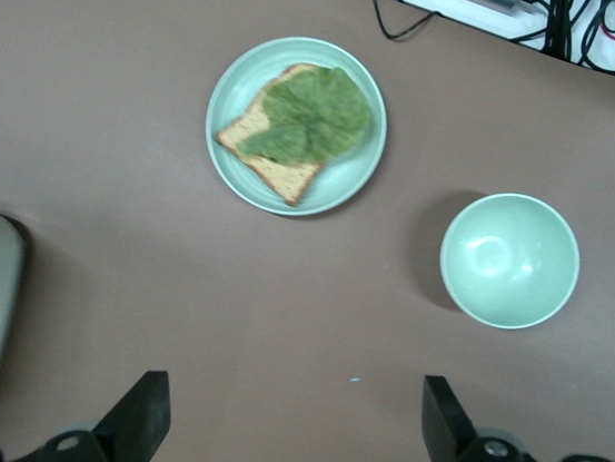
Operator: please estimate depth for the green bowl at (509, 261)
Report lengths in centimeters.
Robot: 45.8cm
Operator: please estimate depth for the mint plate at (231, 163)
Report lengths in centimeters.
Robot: 49.5cm
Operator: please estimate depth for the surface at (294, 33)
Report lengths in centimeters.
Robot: 50.8cm
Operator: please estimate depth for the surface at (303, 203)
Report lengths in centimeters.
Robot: 48.7cm
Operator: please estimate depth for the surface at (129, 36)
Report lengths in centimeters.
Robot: 52.8cm
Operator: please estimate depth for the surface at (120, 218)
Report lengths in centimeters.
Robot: 51.9cm
